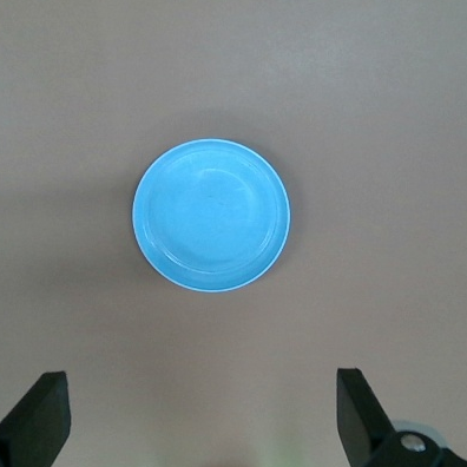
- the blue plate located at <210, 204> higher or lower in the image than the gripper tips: higher
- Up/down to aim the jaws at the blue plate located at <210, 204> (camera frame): up
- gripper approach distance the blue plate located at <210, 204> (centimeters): 43.3
